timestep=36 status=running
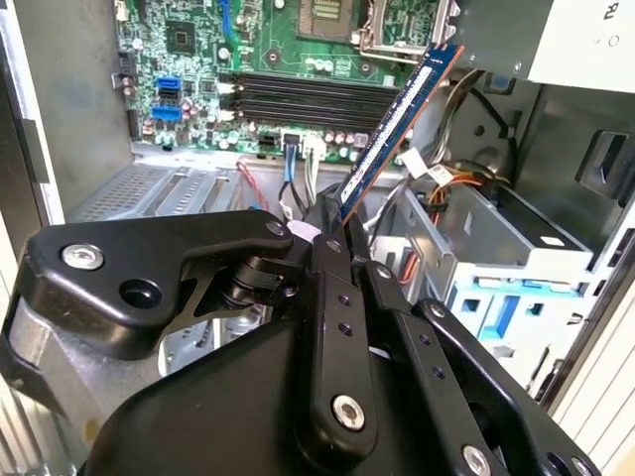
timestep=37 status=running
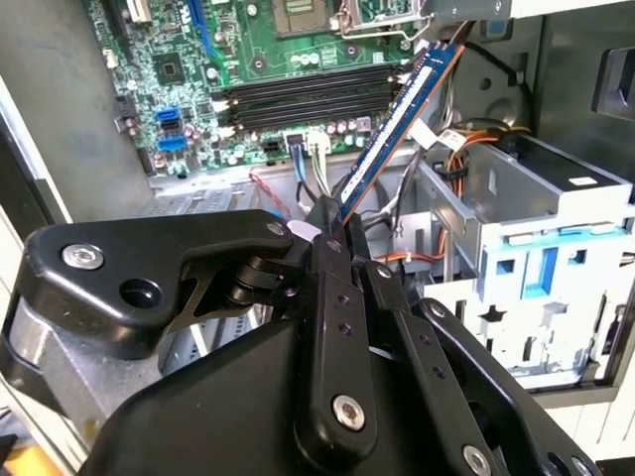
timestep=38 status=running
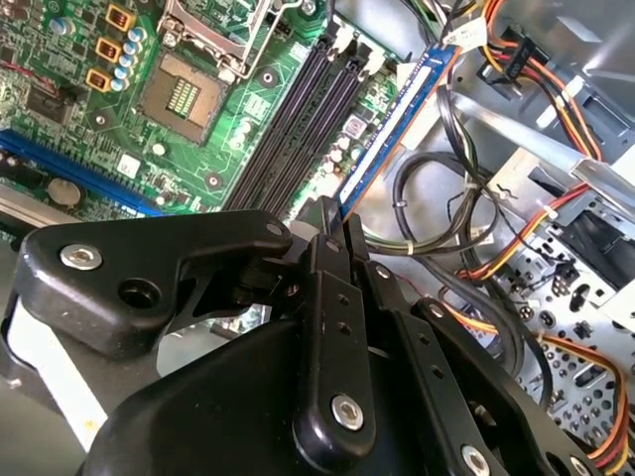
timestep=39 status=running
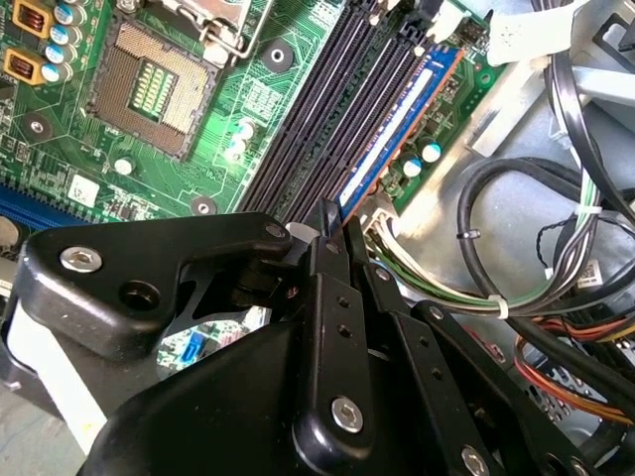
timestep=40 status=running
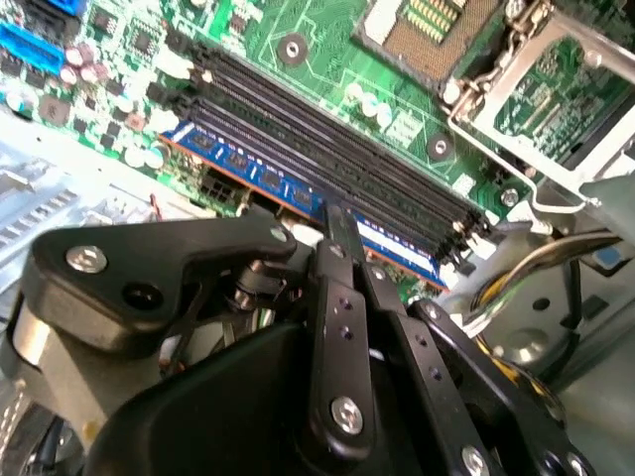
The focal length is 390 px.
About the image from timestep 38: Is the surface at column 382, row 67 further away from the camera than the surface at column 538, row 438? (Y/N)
Y
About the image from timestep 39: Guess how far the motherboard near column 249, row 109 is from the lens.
0.162 m
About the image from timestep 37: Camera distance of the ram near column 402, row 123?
0.144 m
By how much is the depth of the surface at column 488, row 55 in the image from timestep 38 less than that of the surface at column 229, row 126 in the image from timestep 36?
0.136 m
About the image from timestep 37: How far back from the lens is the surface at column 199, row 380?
0.064 m
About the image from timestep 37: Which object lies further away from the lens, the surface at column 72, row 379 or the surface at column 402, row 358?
the surface at column 402, row 358
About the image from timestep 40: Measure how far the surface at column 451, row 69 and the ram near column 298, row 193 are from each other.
0.079 m
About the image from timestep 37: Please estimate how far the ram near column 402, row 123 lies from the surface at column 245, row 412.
0.116 m
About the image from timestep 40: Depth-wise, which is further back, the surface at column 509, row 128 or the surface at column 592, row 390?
the surface at column 592, row 390
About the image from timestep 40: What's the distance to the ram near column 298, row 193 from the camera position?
0.168 m
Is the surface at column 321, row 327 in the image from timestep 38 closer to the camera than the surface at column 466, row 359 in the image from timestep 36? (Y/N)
Y
